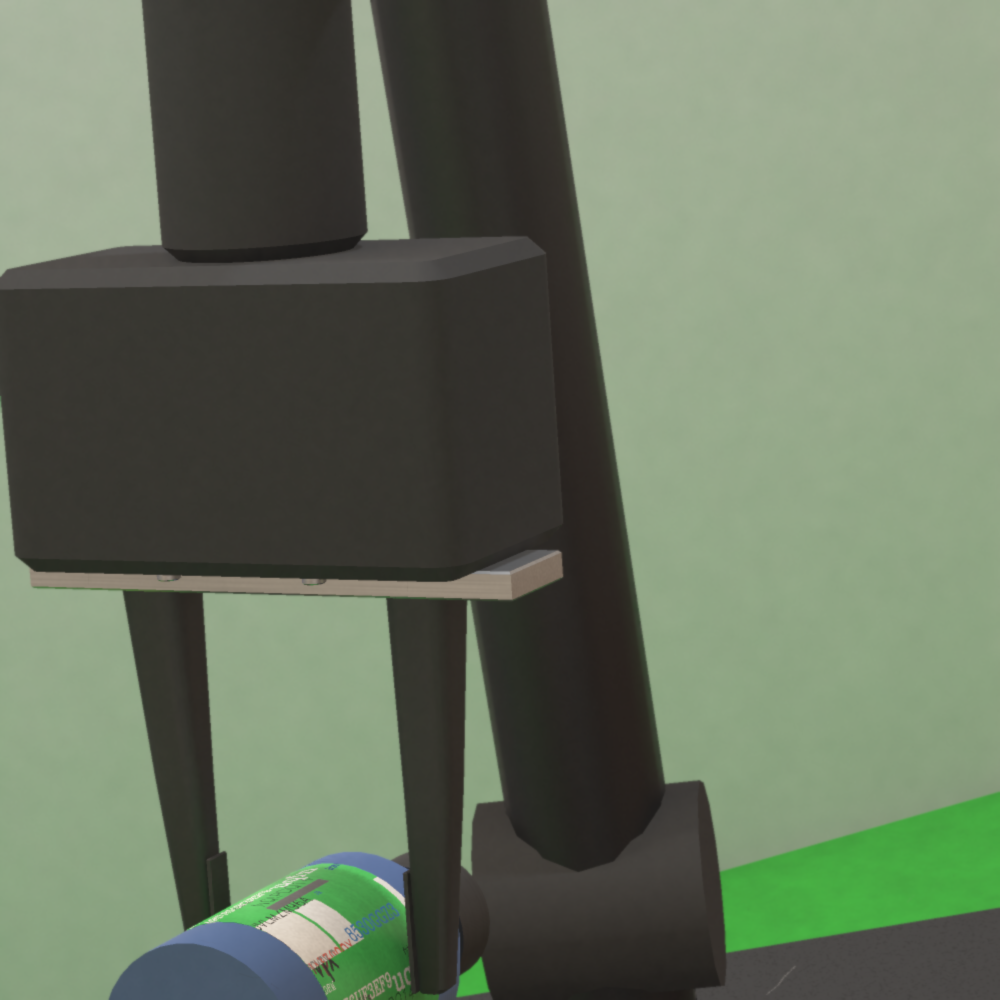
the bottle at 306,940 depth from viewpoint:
694 millimeters
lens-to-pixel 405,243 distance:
705 millimeters
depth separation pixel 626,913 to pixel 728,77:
2018 millimeters
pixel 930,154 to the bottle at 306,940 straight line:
2673 millimeters
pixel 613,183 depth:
3199 millimeters
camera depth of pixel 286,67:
678 millimeters
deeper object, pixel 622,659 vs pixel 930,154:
Pixel 930,154
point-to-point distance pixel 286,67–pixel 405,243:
48 millimeters
